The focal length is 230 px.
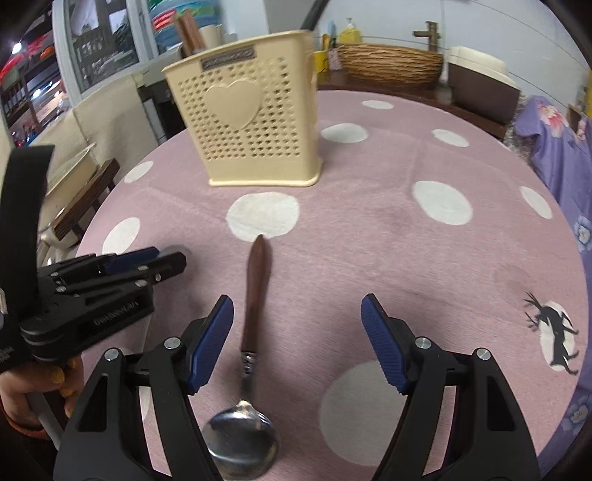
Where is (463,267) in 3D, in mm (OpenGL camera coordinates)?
(133, -23, -146)

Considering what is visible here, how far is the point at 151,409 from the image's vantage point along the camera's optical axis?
0.101 metres

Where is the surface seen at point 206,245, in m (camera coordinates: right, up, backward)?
(-0.082, -0.006, -0.196)

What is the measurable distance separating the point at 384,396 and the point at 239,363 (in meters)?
0.091

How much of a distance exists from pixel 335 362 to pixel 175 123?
107.5 cm

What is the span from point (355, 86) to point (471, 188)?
0.519m

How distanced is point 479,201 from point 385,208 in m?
0.123

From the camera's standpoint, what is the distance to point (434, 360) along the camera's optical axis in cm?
6.1

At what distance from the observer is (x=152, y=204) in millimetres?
257

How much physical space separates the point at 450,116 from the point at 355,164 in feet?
1.163

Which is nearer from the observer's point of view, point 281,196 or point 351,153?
point 281,196

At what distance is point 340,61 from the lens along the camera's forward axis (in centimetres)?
59.0

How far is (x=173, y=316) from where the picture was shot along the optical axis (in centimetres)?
15.1

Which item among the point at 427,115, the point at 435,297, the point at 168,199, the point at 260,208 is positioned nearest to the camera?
the point at 435,297

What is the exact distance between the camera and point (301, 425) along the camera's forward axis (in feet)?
0.317

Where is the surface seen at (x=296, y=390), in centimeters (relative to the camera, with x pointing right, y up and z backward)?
(0.0, -8.8, -11.2)

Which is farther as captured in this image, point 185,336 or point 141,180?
point 141,180

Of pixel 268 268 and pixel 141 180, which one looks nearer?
pixel 268 268

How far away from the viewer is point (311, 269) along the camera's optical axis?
16.7cm

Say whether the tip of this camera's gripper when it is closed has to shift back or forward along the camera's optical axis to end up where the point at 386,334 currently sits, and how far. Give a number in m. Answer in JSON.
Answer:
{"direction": "back", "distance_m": 0.048}

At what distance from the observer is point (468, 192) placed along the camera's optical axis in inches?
7.96

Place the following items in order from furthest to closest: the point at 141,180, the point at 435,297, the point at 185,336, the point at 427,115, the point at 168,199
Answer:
the point at 427,115, the point at 141,180, the point at 168,199, the point at 435,297, the point at 185,336

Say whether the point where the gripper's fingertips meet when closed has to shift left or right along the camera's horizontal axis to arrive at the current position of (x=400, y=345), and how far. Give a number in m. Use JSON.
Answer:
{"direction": "right", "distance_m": 0.038}

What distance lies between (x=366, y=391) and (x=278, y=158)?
209 millimetres

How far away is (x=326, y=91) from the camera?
0.505 meters

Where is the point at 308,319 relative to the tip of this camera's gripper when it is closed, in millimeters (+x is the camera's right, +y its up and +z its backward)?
(6, -16, -12)

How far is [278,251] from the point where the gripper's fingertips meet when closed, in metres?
0.060
